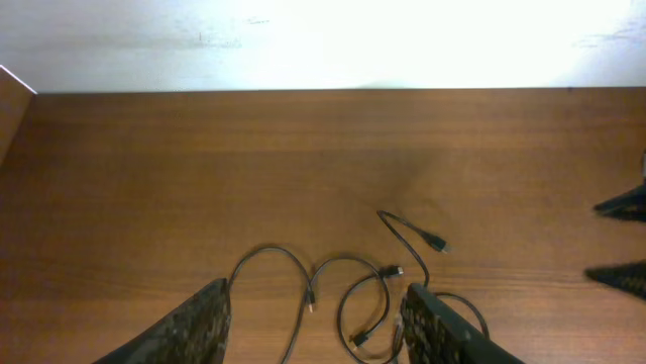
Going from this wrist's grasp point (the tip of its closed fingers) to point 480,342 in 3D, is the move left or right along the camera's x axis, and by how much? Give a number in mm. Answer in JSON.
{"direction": "right", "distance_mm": 31}

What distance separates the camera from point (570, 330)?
1.691 feet

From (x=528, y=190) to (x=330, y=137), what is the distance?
39.3 centimetres

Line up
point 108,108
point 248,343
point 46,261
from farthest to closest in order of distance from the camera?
point 108,108
point 46,261
point 248,343

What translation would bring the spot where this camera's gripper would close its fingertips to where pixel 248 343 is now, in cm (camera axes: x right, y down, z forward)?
(-11.6, 21.6, 41.4)

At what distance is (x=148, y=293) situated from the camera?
0.540 meters

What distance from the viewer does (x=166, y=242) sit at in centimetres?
57.7

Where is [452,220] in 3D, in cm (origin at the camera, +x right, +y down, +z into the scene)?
(23.4, 6.9, 59.2)

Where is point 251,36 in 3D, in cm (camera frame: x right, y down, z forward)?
(-13.0, -26.3, 58.9)

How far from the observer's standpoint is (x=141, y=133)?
2.206 ft

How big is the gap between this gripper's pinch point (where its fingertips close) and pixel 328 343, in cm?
46.7

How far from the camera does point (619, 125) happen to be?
2.224 ft

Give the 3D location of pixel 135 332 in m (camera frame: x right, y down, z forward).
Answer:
(-0.299, 0.237, 0.516)

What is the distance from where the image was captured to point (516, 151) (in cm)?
65.3

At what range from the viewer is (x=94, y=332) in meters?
0.516

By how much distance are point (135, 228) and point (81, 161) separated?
7.80 inches

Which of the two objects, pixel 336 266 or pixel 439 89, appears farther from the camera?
pixel 439 89

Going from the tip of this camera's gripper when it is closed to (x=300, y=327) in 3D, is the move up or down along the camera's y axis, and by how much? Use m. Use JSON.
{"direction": "down", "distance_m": 0.195}

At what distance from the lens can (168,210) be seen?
0.602 metres

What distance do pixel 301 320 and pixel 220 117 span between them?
1.415 feet

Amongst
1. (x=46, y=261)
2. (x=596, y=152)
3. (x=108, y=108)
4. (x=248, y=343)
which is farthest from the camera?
(x=108, y=108)

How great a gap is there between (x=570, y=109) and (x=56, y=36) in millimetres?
1022

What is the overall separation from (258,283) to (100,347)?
26.0cm

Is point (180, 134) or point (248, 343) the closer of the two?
point (248, 343)

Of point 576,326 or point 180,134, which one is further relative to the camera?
point 180,134

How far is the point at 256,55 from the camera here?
0.629 meters

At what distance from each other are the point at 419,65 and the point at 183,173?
1.687 feet
